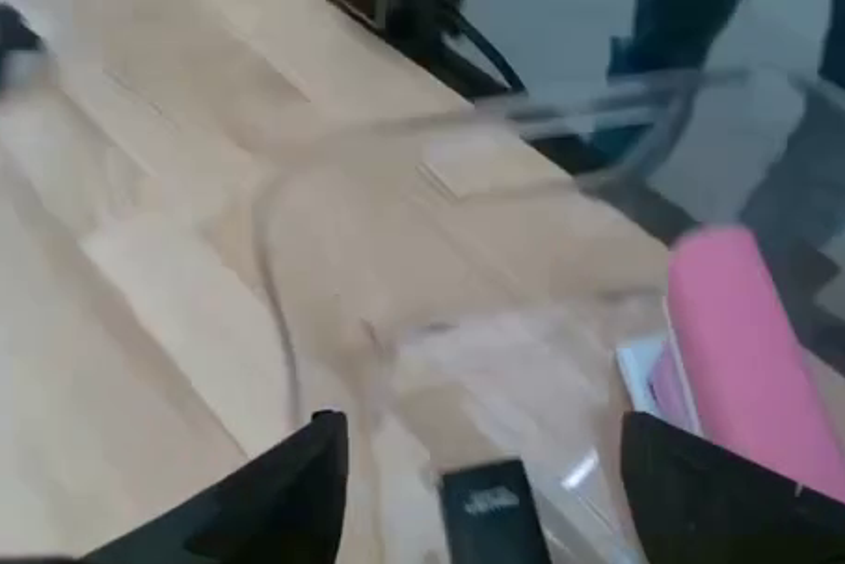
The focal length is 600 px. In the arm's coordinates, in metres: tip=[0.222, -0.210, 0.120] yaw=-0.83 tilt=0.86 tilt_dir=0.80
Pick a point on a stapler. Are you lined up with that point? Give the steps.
Stapler: at (496, 546)
Where the gripper would land if lowered vertically: (490, 540)
Offset right in the picture ≈ 0.002 m
Offset up in the picture ≈ -0.002 m
Picture right, in the arm's axes = (cos(yaw), sin(yaw)) = (cos(-0.83), sin(-0.83)) = (0.675, -0.738)
Picture up, in the arm's axes = (-sin(yaw), cos(yaw)) = (0.738, 0.675)
Move = offset right · picture right + offset up · picture up = 0.002 · (0.675, -0.738) + (-0.002) · (0.738, 0.675) = (0.000, -0.003) m
Target = tip + move = (0.222, -0.210) + (0.000, -0.003) = (0.222, -0.213) m
Length of the move = √(0.000² + (-0.003)²) = 0.003 m
Lined up (within 0.02 m)? 0.003 < 0.02, so yes
